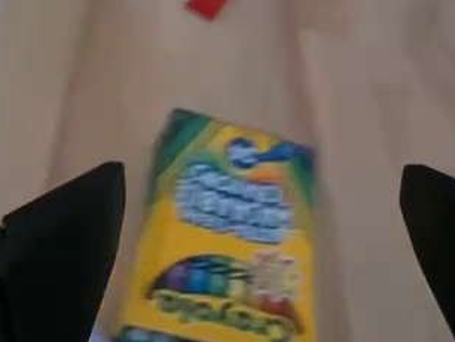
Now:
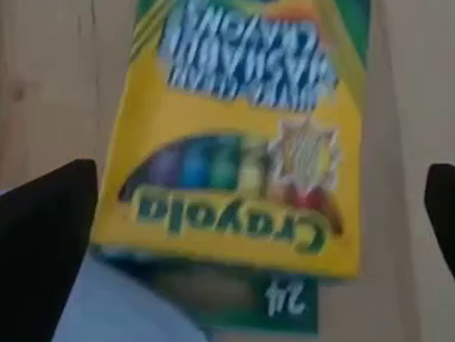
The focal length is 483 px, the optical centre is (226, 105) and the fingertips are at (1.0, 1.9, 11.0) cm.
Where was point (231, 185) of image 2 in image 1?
[224, 293]
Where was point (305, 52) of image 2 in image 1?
[273, 204]
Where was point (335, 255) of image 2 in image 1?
out of view
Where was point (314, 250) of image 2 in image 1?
out of view
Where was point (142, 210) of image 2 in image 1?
[161, 306]
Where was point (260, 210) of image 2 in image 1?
[245, 311]
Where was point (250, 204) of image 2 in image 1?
[237, 307]
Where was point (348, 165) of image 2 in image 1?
[305, 284]
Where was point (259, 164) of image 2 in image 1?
[242, 279]
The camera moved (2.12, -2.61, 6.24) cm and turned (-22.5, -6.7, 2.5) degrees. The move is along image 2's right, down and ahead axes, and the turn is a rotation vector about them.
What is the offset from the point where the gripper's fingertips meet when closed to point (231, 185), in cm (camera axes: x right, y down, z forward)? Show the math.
Same point in image 1: (224, 293)
Lens distortion: small
Corrected for the turn = (224, 293) rotated by (22.5, 6.7, -2.5) degrees = (283, 94)
Disparity in y = 94 - 185 = -91 px
Pixels from centre = 94 - 105 = -11 px
Depth = (focal length * move down - pixels from centre * move ahead) / disparity = (483 * (-2.61) - (-11) * 6.24) / (-91) = (-1260.63 - (-68.64)) / (-91) = -1191.99 / (-91) = 13.1 cm
Right of the camera = (x - centre x) * depth / focal length = (231 - 226) * 13.1 / 483 = 0.1 cm
Down from the camera = (y - centre y) * depth / focal length = (185 - 105) * 13.1 / 483 = 2.2 cm
From the fingertips = (right, down, depth) - fingertips = (0.1, 2.2, 13.1) - (1.0, 1.9, 11.0) = (-0.9, 0.3, 2.1) cm
Between the fingers? no
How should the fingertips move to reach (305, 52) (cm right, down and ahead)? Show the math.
Same point in image 1: (273, 204)
Lens distortion: small
Corrected for the turn = (273, 204) rotated by (22.5, 6.7, -2.5) degrees = (332, 8)
Disparity in y = 8 - 52 = -44 px
Pixels from centre = 8 - 105 = -97 px
Depth = (focal length * move down - pixels from centre * move ahead) / disparity = (483 * (-2.61) - (-97) * 6.24) / (-44) = (-1260.63 - (-605.28)) / (-44) = -655.35 / (-44) = 14.9 cm
Right of the camera = (x - centre x) * depth / focal length = (305 - 226) * 14.9 / 483 = 2.4 cm
Down from the camera = (y - centre y) * depth / focal length = (52 - 105) * 14.9 / 483 = -1.6 cm
From the fingertips = (right, down, depth) - fingertips = (2.4, -1.6, 14.9) - (1.0, 1.9, 11.0) = (1.4, -3.5, 3.9) cm
Between the fingers? no
